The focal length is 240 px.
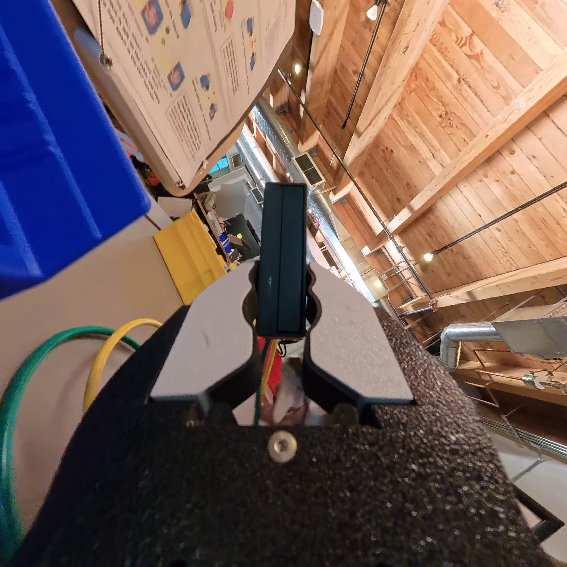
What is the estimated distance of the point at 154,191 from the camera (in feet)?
14.980

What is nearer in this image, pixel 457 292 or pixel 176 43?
pixel 176 43

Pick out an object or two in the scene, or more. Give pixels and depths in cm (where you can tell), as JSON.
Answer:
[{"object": "tabletop", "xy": [76, 297], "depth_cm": 19.3}, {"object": "yellow cord", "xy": [103, 360]}, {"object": "green cord", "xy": [18, 383]}, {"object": "yellow bin", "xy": [190, 254], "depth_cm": 49.1}, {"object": "printed poster board", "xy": [196, 76], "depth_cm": 33.9}, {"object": "black ethernet switch", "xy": [282, 260], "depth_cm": 12.1}]

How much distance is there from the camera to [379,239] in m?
3.852

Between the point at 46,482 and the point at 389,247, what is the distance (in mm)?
4738

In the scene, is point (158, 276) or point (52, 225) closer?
point (52, 225)

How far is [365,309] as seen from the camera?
91mm

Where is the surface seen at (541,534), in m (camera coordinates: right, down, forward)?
(0.563, 0.547, 0.519)

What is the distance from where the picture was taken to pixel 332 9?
2796 millimetres

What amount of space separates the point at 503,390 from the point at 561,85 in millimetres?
2854

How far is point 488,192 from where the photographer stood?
2.432 metres

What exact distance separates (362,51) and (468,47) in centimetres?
142.7

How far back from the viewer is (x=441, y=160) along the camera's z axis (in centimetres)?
271.8

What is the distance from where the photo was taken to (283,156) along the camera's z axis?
4.528 metres

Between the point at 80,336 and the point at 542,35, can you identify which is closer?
the point at 80,336

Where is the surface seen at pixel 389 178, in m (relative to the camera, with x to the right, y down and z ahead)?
(1.576, -1.563, 3.550)

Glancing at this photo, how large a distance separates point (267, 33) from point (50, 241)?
0.551m

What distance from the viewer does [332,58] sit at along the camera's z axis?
3.342m
